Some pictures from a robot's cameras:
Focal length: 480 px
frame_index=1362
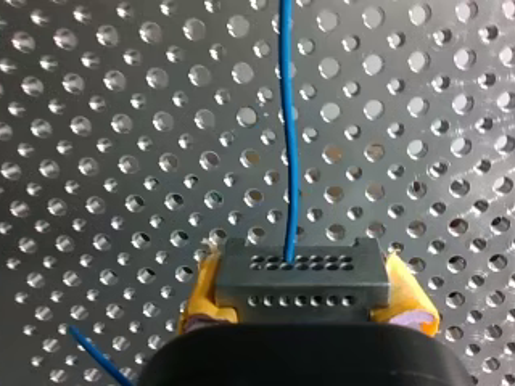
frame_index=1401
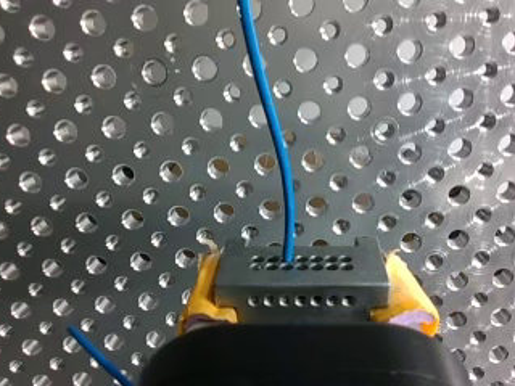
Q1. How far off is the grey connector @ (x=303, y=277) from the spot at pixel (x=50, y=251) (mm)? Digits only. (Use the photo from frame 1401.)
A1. 148

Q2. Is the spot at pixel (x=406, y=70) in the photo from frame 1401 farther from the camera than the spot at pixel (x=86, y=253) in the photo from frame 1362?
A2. No

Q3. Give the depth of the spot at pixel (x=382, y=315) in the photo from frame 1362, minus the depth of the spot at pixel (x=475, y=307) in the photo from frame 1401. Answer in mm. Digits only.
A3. -101

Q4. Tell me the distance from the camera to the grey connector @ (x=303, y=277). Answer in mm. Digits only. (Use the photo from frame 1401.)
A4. 115

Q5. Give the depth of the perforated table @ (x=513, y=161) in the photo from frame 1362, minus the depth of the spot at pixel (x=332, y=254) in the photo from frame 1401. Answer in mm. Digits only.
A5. 99

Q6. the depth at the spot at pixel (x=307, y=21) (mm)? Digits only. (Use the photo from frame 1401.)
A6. 186

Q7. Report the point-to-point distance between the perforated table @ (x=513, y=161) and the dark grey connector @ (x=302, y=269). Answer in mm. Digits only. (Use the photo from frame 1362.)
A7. 154

